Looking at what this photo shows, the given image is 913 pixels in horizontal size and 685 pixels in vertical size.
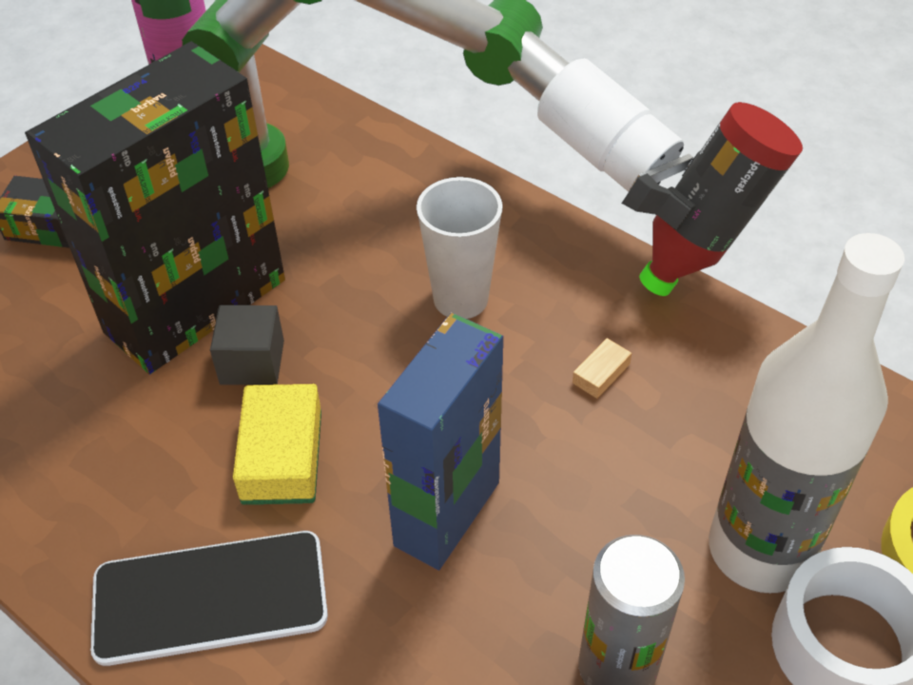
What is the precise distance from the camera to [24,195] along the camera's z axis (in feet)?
3.31

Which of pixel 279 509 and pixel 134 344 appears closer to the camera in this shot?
pixel 279 509

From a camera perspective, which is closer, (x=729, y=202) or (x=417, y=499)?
(x=417, y=499)

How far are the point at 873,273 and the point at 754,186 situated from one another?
30.1 centimetres

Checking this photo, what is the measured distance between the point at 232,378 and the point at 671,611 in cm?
41.9

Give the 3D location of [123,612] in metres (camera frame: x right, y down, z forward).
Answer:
(-0.231, 0.187, 0.779)

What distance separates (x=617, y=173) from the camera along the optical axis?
0.93m

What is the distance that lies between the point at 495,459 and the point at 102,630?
29.7 centimetres

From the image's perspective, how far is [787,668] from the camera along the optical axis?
0.75m

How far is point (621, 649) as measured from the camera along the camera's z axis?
677 mm

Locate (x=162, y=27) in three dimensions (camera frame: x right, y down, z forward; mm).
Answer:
(-290, -311, 1108)

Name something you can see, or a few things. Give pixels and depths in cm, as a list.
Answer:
- box (163, 201): 82.8 cm

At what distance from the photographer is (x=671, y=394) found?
2.966ft

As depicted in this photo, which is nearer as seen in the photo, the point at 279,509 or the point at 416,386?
the point at 416,386

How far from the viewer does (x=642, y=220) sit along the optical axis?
230.5cm

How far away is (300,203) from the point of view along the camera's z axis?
1054 mm

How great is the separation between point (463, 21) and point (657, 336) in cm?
30.8

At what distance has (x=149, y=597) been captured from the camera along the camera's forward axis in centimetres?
78.6
